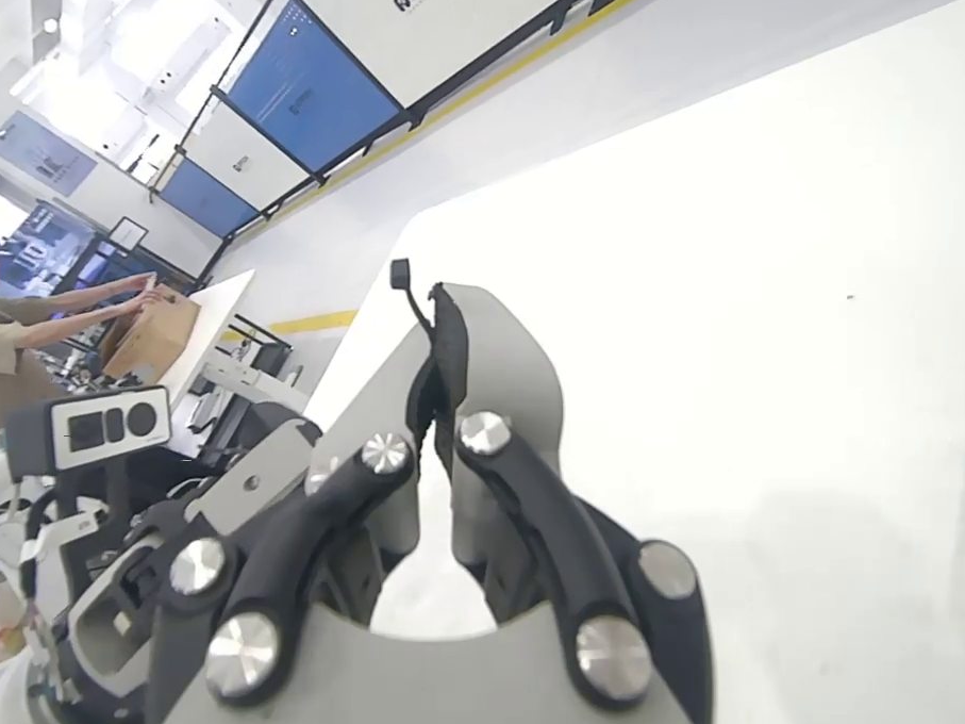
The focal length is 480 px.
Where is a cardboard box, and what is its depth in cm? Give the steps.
Location: (147, 342)
Edges: (120, 377), (178, 294)
Size in pixels = √((178 - 120)² + (377 - 294)²) = 101 px
Actual size ≈ 33.3 cm
Distance = focal length × actual size / size in pixels = 480 × 33.3 / 101 = 158.3 cm
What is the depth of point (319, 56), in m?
2.915
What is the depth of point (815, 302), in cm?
26.9
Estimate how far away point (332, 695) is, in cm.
5.5
